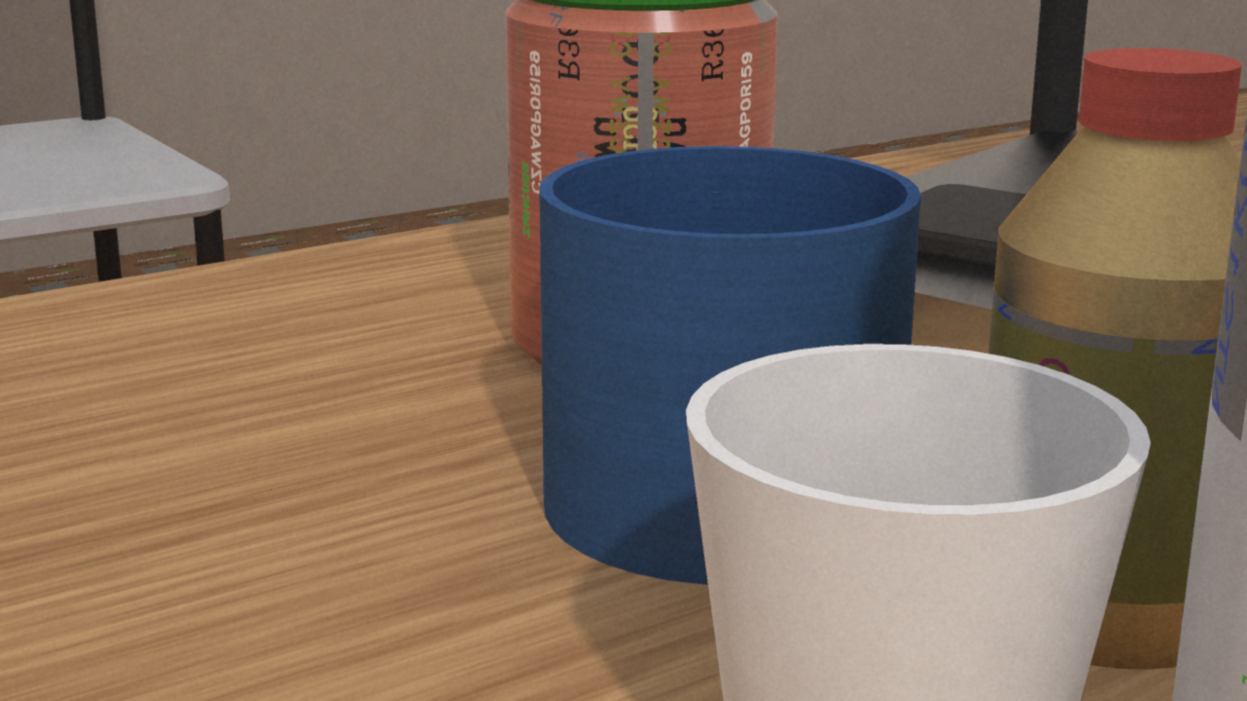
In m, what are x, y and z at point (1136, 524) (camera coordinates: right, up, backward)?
(0.102, -0.035, -0.338)

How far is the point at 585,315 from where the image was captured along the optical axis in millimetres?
378

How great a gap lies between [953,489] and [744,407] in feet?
0.140

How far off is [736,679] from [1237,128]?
68.3cm

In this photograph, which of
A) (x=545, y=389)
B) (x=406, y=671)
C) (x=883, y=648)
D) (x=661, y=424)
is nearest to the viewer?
(x=883, y=648)

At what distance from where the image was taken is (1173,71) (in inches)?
12.75

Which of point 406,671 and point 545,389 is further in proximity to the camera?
point 545,389

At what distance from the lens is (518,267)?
20.10 inches

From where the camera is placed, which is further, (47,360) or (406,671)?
(47,360)

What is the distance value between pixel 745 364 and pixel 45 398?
0.277 m

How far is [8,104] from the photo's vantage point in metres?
2.923

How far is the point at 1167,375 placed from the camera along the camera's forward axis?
1.074 feet

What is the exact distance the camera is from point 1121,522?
0.251 meters

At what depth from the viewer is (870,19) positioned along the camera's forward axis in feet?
12.859

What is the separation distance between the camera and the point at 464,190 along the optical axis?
3.461m

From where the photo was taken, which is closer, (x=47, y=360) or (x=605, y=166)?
(x=605, y=166)

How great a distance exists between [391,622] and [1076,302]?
0.159m

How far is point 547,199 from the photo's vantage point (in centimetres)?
38.7

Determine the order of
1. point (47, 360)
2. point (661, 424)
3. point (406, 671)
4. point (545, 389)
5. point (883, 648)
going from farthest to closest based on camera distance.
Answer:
1. point (47, 360)
2. point (545, 389)
3. point (661, 424)
4. point (406, 671)
5. point (883, 648)

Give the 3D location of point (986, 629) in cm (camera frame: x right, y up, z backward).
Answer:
(5.2, -4.0, -24.4)

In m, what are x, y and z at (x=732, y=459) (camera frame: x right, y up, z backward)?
(0.016, -0.016, -0.252)

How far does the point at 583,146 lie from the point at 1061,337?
7.21 inches

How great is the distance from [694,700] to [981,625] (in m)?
0.105
